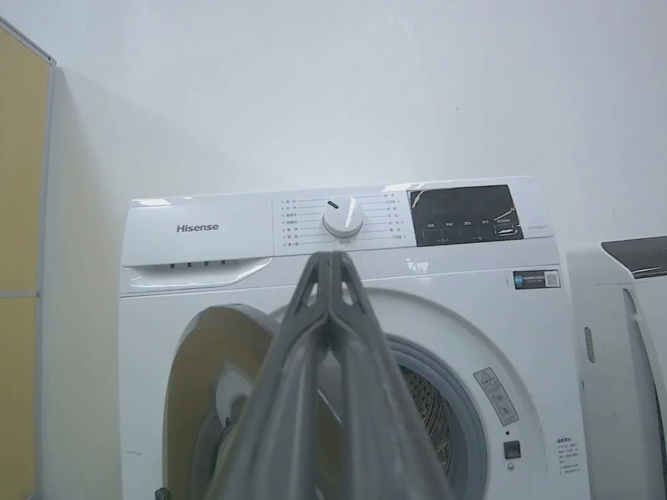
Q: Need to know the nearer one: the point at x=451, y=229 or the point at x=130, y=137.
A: point at x=451, y=229
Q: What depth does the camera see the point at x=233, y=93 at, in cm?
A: 93.4
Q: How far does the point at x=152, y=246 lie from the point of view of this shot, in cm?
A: 45.4
